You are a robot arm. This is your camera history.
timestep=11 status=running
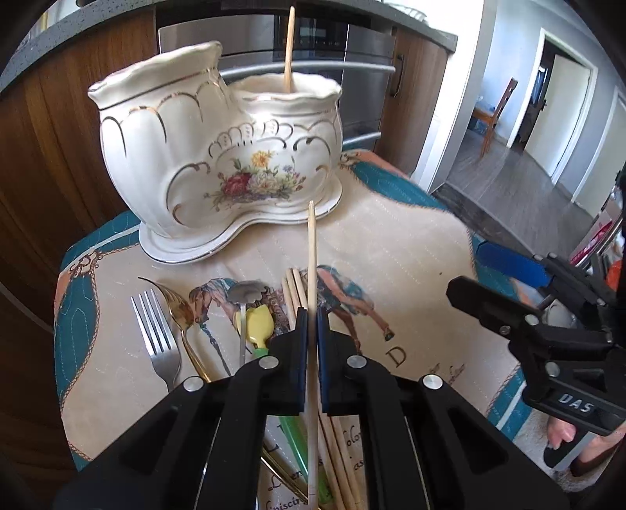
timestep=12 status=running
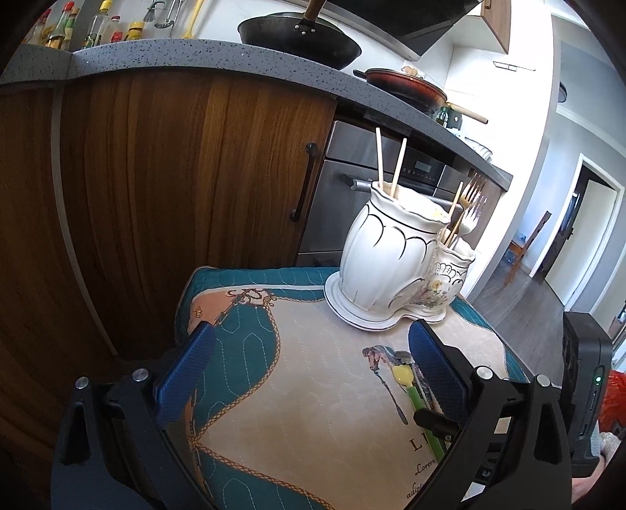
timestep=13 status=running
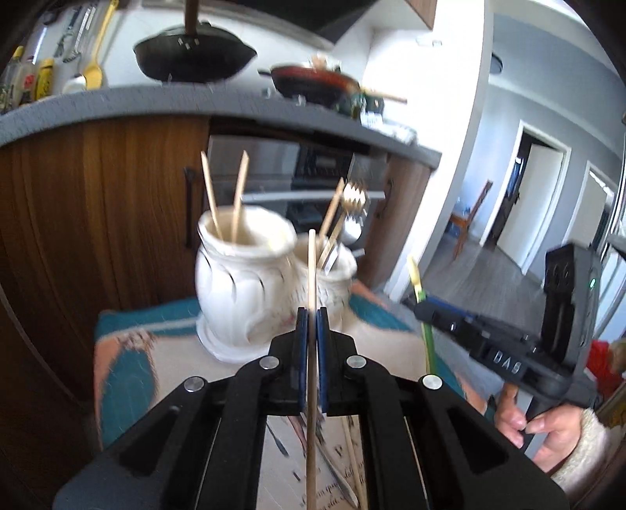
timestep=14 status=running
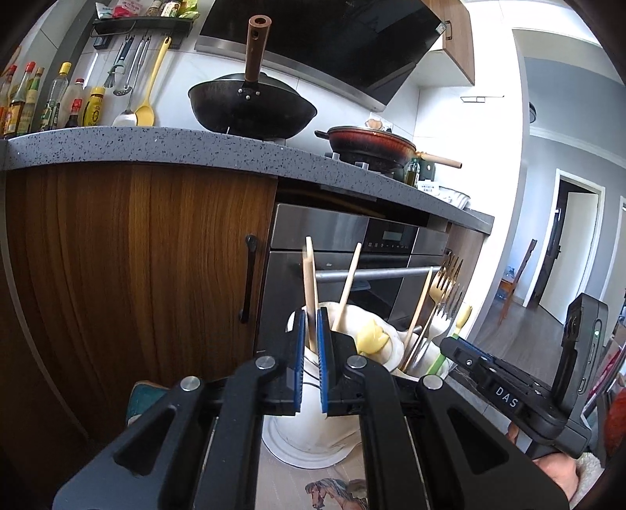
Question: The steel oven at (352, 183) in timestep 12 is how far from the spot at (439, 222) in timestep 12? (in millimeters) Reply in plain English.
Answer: In the real scene, the spot at (439, 222) in timestep 12 and the steel oven at (352, 183) in timestep 12 are separated by 275 mm, point to point.

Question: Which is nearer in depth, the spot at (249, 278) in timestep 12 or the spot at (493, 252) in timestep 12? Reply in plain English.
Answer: Of the spot at (249, 278) in timestep 12 and the spot at (493, 252) in timestep 12, the one in front from the camera's view is the spot at (249, 278) in timestep 12.

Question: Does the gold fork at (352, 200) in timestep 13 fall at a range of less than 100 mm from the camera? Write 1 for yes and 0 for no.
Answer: 0

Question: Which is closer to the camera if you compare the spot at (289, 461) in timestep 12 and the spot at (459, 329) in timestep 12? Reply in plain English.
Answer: Comparing the spot at (289, 461) in timestep 12 with the spot at (459, 329) in timestep 12, the nearer to the camera is the spot at (289, 461) in timestep 12.

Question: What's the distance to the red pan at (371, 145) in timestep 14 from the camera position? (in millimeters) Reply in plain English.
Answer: The distance between the camera and the red pan at (371, 145) in timestep 14 comes out to 674 mm.

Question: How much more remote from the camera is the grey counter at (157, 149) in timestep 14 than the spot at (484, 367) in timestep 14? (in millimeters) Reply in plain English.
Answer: Relative to the camera, the grey counter at (157, 149) in timestep 14 is deeper than the spot at (484, 367) in timestep 14 by 88 mm.

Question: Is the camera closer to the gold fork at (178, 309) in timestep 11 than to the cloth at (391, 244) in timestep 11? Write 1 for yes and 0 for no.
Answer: 1

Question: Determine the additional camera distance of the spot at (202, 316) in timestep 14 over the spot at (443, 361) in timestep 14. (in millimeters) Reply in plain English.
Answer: The distance from the camera to the spot at (202, 316) in timestep 14 exceeds that to the spot at (443, 361) in timestep 14 by 164 mm.

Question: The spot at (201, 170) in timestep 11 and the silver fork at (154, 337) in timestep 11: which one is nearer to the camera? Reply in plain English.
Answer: Of the spot at (201, 170) in timestep 11 and the silver fork at (154, 337) in timestep 11, the one in front from the camera's view is the spot at (201, 170) in timestep 11.

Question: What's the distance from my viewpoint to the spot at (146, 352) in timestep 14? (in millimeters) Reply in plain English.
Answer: The spot at (146, 352) in timestep 14 appears at a camera distance of 319 mm.

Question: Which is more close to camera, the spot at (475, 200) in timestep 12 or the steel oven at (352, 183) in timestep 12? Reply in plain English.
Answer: Looking at the spot at (475, 200) in timestep 12 and the steel oven at (352, 183) in timestep 12, the camera sits closer to the spot at (475, 200) in timestep 12.

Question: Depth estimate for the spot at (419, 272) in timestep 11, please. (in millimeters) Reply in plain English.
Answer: From the lens, the spot at (419, 272) in timestep 11 is about 187 mm away.

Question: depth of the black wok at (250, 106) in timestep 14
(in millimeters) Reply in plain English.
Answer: The black wok at (250, 106) in timestep 14 is at a depth of 441 mm.

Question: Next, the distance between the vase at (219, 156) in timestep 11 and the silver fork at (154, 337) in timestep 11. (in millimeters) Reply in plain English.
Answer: The actual distance between the vase at (219, 156) in timestep 11 and the silver fork at (154, 337) in timestep 11 is close to 129 mm.

